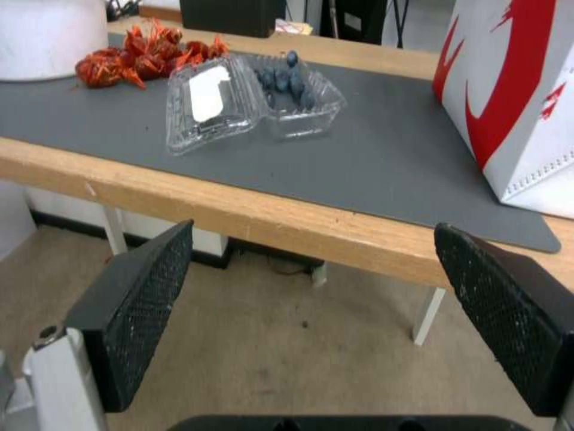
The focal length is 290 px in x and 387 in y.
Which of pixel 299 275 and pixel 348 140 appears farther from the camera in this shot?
pixel 299 275

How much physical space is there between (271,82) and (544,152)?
346 mm

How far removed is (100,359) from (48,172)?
0.954 feet

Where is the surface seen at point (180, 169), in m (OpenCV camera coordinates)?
(-0.108, -0.035, 0.288)

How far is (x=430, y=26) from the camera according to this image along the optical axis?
242.8 cm

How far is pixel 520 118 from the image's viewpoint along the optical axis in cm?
26.4

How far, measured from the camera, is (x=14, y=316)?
1.04 meters

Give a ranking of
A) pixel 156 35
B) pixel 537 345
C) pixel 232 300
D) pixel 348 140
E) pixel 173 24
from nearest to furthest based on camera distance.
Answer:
pixel 537 345 < pixel 348 140 < pixel 156 35 < pixel 173 24 < pixel 232 300

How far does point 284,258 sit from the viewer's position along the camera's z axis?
134.3 centimetres

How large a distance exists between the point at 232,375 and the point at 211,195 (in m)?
0.85

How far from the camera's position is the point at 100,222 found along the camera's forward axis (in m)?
1.33

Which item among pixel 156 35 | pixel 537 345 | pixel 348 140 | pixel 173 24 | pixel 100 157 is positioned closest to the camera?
pixel 537 345

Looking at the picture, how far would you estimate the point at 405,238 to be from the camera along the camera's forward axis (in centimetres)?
24.3

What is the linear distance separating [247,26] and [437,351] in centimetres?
109.0

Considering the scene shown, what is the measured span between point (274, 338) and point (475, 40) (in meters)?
0.95

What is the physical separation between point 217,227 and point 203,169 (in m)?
0.06

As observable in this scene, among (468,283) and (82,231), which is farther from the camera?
(82,231)

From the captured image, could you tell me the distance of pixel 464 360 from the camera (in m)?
1.11

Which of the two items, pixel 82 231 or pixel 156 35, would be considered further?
pixel 82 231

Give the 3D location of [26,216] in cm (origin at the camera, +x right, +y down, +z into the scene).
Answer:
(-120.0, -0.3, 131.8)

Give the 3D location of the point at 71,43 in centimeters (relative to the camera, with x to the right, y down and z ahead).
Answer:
(-31.5, -18.8, 41.7)

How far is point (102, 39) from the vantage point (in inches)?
18.59

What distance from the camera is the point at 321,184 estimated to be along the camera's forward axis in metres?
0.29
